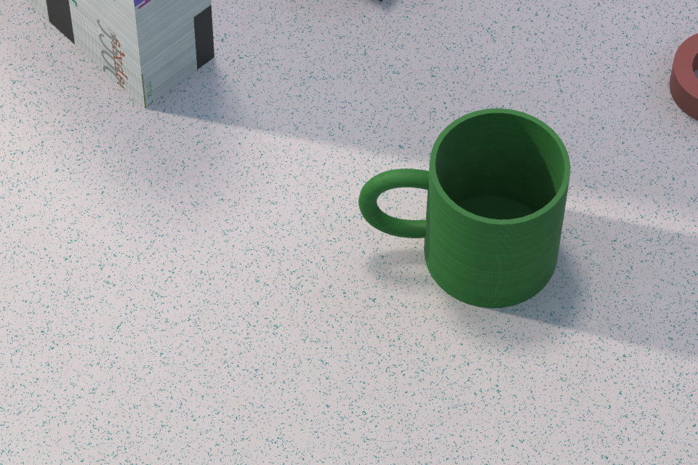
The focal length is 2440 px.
The distance between the camera and the spot at pixel (286, 386) comes out to 4 feet.
A straight line from the mug at (489, 184) to the spot at pixel (38, 375) would be 1 foot long.
The mug at (489, 184) is at a depth of 4 feet.
Relative to the camera, the spot at pixel (245, 328) sits at a depth of 4 feet.
The range from the camera to the spot at pixel (132, 90) is 5 feet.
